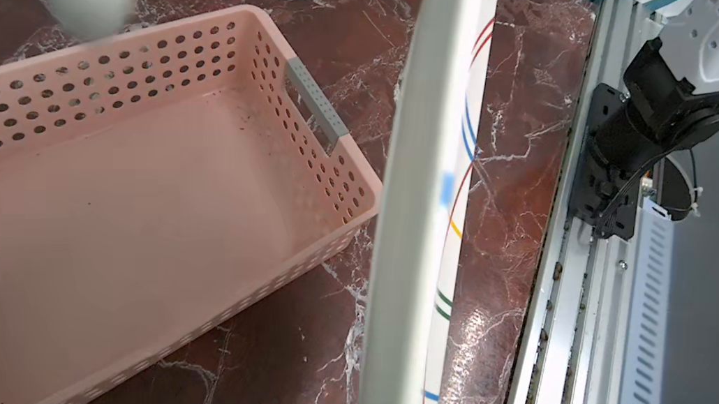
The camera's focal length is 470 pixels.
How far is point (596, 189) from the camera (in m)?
0.507
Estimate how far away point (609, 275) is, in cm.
46.8
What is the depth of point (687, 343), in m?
0.455
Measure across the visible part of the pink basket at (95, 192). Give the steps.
Physical span ≈ 22.0 cm
Edge pixels: (59, 51), (150, 363)
Span in the image = √((150 - 59)² + (363 - 51)²) = 325 px
